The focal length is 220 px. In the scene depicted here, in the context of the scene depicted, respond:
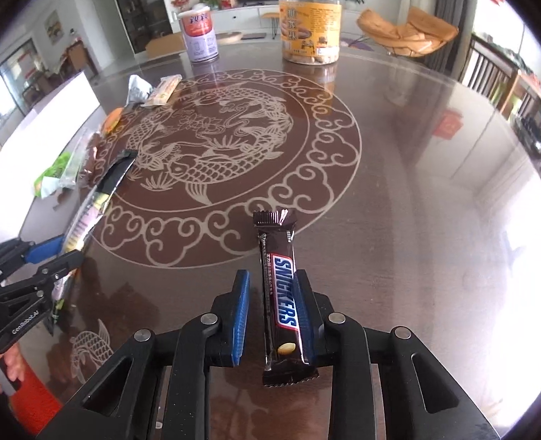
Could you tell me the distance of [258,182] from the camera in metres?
0.186

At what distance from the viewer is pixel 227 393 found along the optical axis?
0.357ft

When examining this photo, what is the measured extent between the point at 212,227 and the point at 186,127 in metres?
0.147

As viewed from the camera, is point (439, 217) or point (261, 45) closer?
point (439, 217)

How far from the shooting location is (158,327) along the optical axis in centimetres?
13.1

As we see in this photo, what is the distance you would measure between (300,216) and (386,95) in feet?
0.833

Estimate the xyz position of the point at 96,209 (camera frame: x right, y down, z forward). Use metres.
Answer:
(-0.184, -0.011, 0.179)

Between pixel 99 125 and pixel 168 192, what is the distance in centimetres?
28.0

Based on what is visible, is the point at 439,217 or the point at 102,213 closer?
the point at 439,217

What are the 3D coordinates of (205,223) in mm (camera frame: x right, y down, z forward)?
(-52, 2, 170)

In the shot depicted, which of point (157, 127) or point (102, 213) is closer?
point (102, 213)

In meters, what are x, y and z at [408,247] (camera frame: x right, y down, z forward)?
(0.110, 0.022, 0.149)

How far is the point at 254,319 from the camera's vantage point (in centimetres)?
13.4

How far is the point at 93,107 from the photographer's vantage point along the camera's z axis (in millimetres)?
320

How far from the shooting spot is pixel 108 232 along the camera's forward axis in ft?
0.566

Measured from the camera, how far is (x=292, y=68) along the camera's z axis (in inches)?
11.81

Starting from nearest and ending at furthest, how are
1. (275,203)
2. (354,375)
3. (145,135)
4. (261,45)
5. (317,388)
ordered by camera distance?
(354,375)
(317,388)
(275,203)
(145,135)
(261,45)

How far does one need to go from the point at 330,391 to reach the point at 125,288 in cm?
17.2

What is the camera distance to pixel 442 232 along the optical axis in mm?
152

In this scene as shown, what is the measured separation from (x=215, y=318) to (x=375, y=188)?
0.165 metres

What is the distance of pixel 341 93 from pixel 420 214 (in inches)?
7.66

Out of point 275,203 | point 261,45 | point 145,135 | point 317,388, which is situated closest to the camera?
point 317,388

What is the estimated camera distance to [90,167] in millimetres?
204
